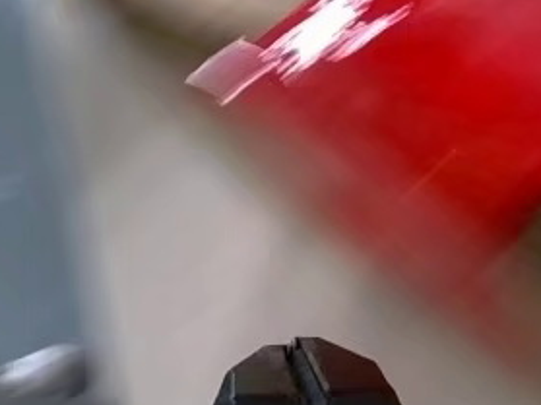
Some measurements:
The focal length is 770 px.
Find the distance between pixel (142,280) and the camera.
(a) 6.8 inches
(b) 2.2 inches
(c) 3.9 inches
a
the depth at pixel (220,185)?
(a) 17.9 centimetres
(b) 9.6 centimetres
a
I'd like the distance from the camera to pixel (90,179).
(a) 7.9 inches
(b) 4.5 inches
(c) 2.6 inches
a
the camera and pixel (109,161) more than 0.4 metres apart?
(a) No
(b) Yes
a
